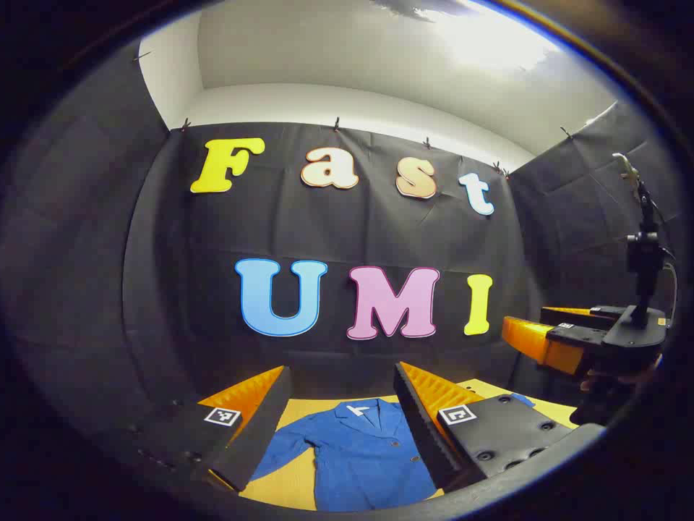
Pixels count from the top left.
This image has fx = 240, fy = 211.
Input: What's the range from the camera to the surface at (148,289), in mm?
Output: About 613 millimetres
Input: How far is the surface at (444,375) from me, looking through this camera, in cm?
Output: About 78.7 centimetres
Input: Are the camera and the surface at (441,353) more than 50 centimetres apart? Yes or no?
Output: Yes
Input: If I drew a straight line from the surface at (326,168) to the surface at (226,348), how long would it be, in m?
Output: About 0.875 metres
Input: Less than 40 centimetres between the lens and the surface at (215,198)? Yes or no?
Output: No
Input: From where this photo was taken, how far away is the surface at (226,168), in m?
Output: About 0.773 metres
